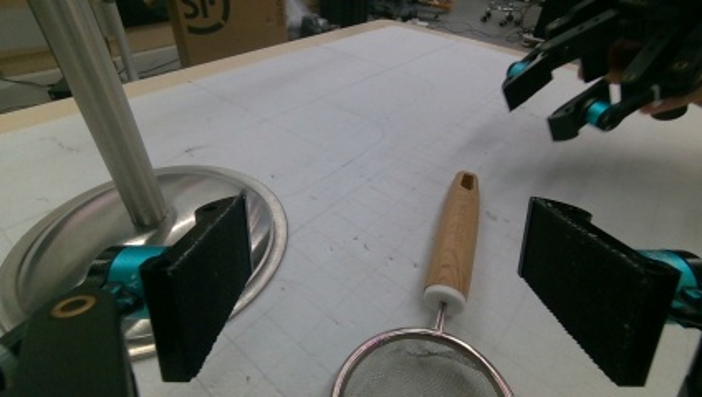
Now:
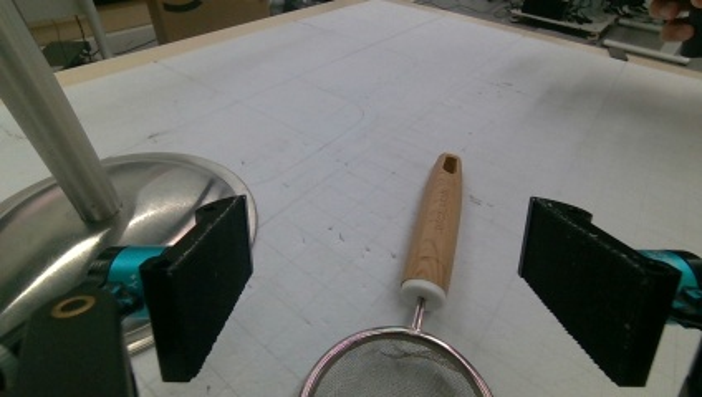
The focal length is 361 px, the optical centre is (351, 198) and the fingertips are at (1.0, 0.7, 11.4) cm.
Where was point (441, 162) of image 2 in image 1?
[458, 180]
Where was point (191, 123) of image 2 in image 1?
[223, 139]
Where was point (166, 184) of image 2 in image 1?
[201, 193]
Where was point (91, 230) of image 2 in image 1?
[139, 233]
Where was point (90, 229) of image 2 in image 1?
[138, 232]
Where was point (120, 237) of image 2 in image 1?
[163, 240]
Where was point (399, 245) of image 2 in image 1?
[420, 255]
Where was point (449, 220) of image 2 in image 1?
[467, 233]
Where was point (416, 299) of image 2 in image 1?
[438, 303]
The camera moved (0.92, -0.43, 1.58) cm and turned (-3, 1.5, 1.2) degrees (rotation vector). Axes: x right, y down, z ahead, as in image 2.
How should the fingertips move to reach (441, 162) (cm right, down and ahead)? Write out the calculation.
Match in image 1: (458, 180)
Lens distortion: small
Corrected for the turn = (458, 180) rotated by (3, -1.5, -1.2) degrees = (448, 159)
Disparity in x = 448 - 441 = 7 px, too small to triangulate
Depth: about 23.6 cm
Right of the camera = (x - centre x) * depth / focal length = (441 - 351) * 23.6 / 361 = 5.9 cm
Down from the camera = (y - centre y) * depth / focal length = (162 - 198) * 23.6 / 361 = -2.4 cm
Offset = (right, down, depth) - fingertips = (5.9, -2.4, 23.6) - (1.0, 0.7, 11.4) = (4.9, -3.1, 12.2) cm
Between the fingers? no
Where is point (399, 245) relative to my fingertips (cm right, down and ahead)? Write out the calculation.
Match in image 1: (420, 255)
Lens distortion: small
Corrected for the turn = (420, 255) rotated by (3, -1.5, -1.2) degrees = (411, 234)
Disparity in x = 411 - 399 = 12 px
Pixels from centre = 411 - 351 = 60 px
Depth = (focal length * move right - pixels from centre * move ahead) / disparity = (361 * 0.92 - 60 * 1.58) / 12 = (332.12 - 94.8) / 12 = 237.32 / 12 = 19.8 cm
Right of the camera = (x - centre x) * depth / focal length = (399 - 351) * 19.8 / 361 = 2.6 cm
Down from the camera = (y - centre y) * depth / focal length = (245 - 198) * 19.8 / 361 = 2.6 cm
Offset = (right, down, depth) - fingertips = (2.6, 2.6, 19.8) - (1.0, 0.7, 11.4) = (1.6, 1.9, 8.4) cm
Between the fingers? no
